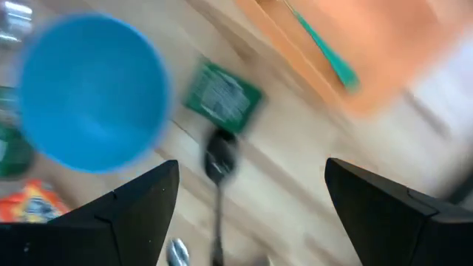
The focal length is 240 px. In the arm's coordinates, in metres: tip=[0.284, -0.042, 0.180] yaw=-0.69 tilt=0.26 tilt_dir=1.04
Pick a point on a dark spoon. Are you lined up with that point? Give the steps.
Dark spoon: pixel (218, 159)
Going straight down, the gripper lands at: (250, 131)
Offset right in the image ≈ -0.039 m
Offset up in the image ≈ -0.035 m
Image right, in the arm's axes = (cos(yaw), sin(yaw)) = (cos(-0.69), sin(-0.69)) = (0.771, -0.637)
Image up, in the arm's axes = (-sin(yaw), cos(yaw)) = (0.637, 0.771)
Move = offset right × image right + offset up × image up = -0.039 × (0.771, -0.637) + (-0.035) × (0.637, 0.771) = (-0.052, -0.002) m
New position = tip + move = (0.284, -0.042) + (-0.052, -0.002) = (0.232, -0.044) m
Distance to move = √((-0.052)² + (-0.002)²) = 0.052 m
Lined up (within 0.02 m)? 0.052 ≥ 0.02, so no
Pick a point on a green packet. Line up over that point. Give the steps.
Green packet: pixel (222, 97)
Going straight down, the gripper lands at: (250, 131)
Offset right in the image ≈ -0.031 m
Offset up in the image ≈ 0.039 m
Image right, in the arm's axes = (cos(yaw), sin(yaw)) = (cos(-0.69), sin(-0.69)) = (0.771, -0.637)
Image up, in the arm's axes = (-sin(yaw), cos(yaw)) = (0.637, 0.771)
Move = offset right × image right + offset up × image up = -0.031 × (0.771, -0.637) + 0.039 × (0.637, 0.771) = (0.001, 0.050) m
New position = tip + move = (0.284, -0.042) + (0.001, 0.050) = (0.285, 0.008) m
Distance to move = √(0.001² + 0.050²) = 0.050 m
Lined up to begin with (within 0.02 m)? 0.050 ≥ 0.02, so no
